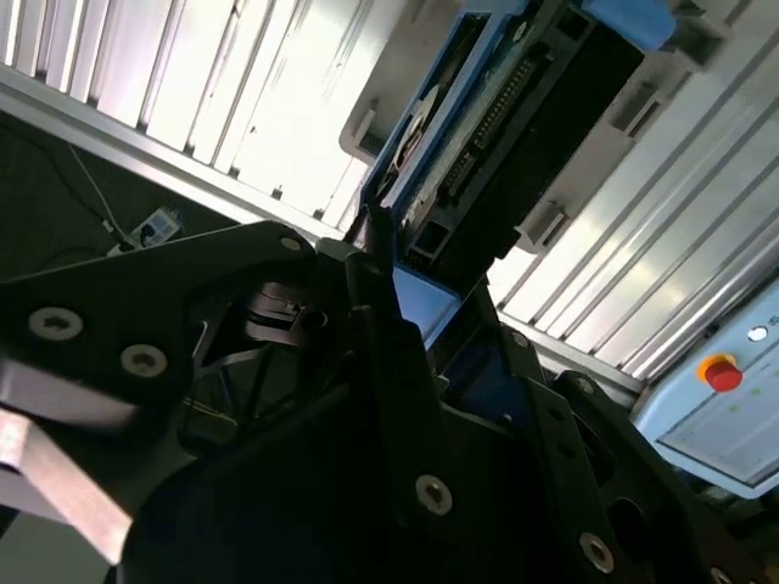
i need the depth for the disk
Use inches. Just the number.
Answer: 4.2
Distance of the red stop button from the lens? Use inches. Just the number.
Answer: 18.1
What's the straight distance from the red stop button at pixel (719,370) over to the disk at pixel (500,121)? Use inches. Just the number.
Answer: 18.7
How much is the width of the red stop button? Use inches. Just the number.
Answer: 1.3
